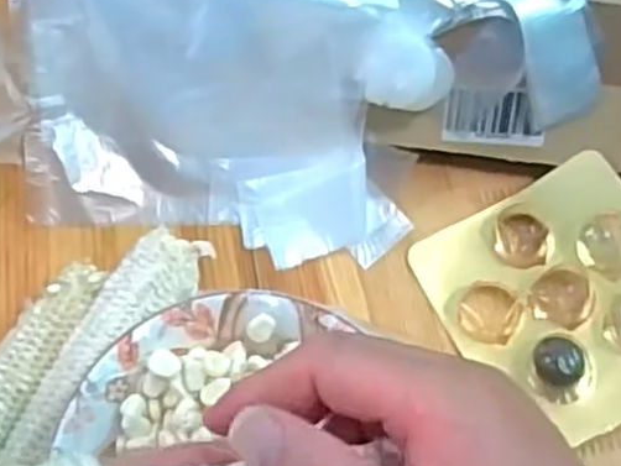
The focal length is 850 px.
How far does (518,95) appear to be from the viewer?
0.411m

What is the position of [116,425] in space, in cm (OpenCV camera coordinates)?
(-7.9, 7.8, 35.3)

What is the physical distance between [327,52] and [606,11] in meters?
0.138

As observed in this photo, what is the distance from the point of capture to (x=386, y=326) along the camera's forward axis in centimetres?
42.0

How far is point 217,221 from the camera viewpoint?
1.400 ft

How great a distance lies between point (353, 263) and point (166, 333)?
0.110m

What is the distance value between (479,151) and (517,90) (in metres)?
0.039

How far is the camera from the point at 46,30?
403 mm

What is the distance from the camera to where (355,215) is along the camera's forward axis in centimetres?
42.3

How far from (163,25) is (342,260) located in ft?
0.473

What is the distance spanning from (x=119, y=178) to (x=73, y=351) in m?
0.094

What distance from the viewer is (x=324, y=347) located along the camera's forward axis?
0.271 meters

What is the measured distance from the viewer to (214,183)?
42.5 centimetres

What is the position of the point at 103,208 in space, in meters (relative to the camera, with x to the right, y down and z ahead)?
(-0.105, -0.013, 0.429)

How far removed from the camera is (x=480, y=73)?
1.340ft

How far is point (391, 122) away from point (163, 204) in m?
0.122

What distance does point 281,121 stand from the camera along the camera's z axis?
1.350 ft

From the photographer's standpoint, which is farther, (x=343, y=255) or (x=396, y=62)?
(x=343, y=255)

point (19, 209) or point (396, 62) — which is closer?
point (396, 62)

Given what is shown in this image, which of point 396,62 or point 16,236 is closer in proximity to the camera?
point 396,62

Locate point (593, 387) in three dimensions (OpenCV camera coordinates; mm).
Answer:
(126, 69, 390)
